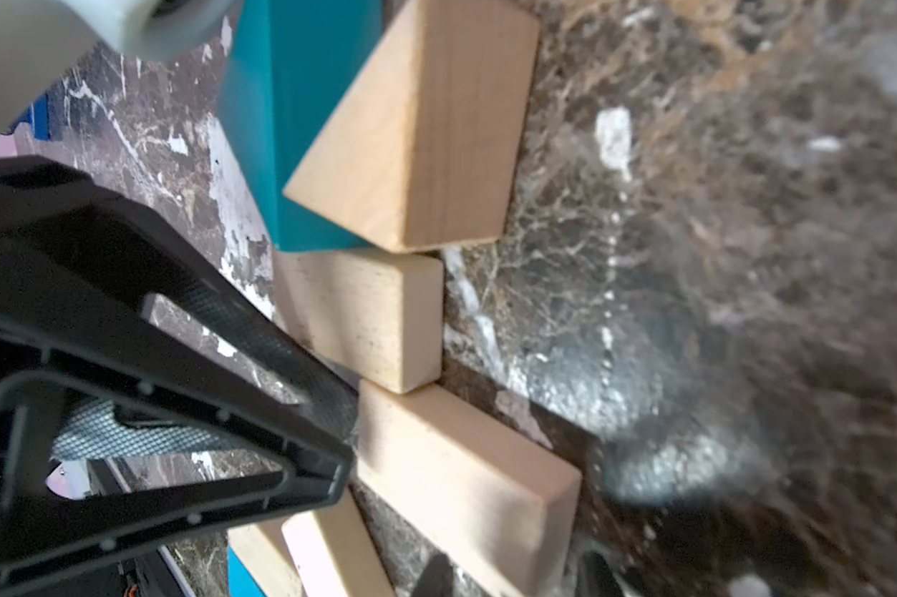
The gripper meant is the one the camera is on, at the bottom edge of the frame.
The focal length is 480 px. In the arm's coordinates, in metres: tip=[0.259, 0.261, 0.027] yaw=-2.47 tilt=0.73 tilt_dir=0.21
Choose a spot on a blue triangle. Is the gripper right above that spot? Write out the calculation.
Blue triangle: pixel (299, 101)
Going straight down, the gripper lands at: (522, 575)
Gap right in the image ≈ -0.052 m
Gap up in the image ≈ 0.090 m
Image right, in the arm's axes = (cos(yaw), sin(yaw)) = (cos(-2.47), sin(-2.47)) = (-0.783, -0.622)
Image up, in the arm's axes = (-sin(yaw), cos(yaw)) = (0.622, -0.783)
Move = gap right × image right + gap up × image up = -0.052 × (-0.783, -0.622) + 0.090 × (0.622, -0.783) = (0.097, -0.038) m
Target = tip + move = (0.259, 0.261) + (0.097, -0.038) = (0.356, 0.223) m
Distance to move = √(0.097² + (-0.038)²) = 0.104 m
Lined up (within 0.02 m)? 0.104 ≥ 0.02, so no
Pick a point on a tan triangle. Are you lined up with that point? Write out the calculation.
Tan triangle: pixel (424, 122)
Going straight down, the gripper lands at: (522, 575)
Gap right in the image ≈ -0.009 m
Gap up in the image ≈ 0.080 m
Image right, in the arm's axes = (cos(yaw), sin(yaw)) = (cos(-2.47), sin(-2.47)) = (-0.783, -0.622)
Image up, in the arm's axes = (-sin(yaw), cos(yaw)) = (0.622, -0.783)
Move = gap right × image right + gap up × image up = -0.009 × (-0.783, -0.622) + 0.080 × (0.622, -0.783) = (0.057, -0.057) m
Target = tip + move = (0.259, 0.261) + (0.057, -0.057) = (0.316, 0.204) m
Distance to move = √(0.057² + (-0.057)²) = 0.081 m
Lined up (within 0.02 m)? 0.081 ≥ 0.02, so no
